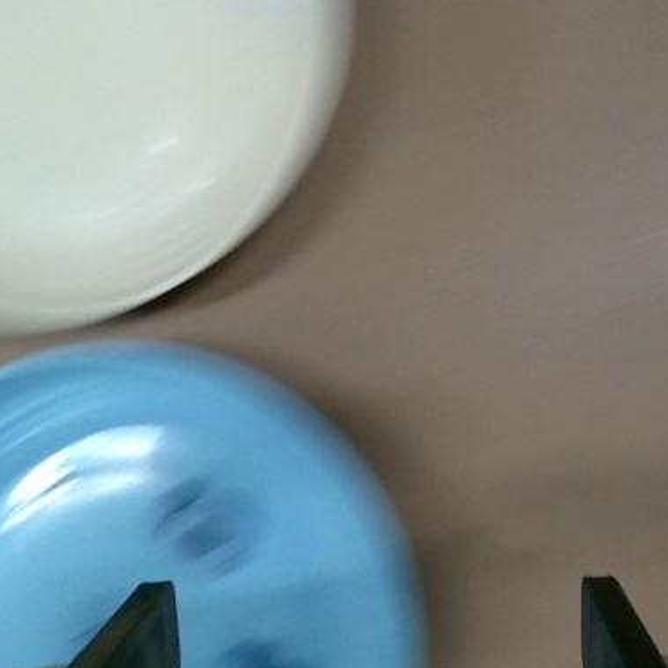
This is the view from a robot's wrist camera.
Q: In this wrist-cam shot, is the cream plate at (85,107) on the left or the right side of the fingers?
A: left
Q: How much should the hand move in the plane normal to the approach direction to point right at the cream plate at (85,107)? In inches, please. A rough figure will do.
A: 5 left, 5 up
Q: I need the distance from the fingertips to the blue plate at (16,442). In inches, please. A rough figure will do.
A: 6
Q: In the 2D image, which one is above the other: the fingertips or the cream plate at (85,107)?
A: the cream plate at (85,107)
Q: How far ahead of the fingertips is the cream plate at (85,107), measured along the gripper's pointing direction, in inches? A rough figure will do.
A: 4
